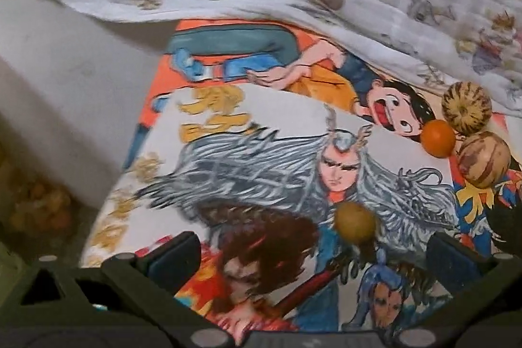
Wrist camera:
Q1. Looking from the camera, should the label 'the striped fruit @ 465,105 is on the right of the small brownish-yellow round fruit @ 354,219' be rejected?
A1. no

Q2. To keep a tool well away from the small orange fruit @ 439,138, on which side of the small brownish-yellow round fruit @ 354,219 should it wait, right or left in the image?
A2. left

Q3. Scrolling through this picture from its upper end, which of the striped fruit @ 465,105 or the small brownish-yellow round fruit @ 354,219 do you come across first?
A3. the striped fruit

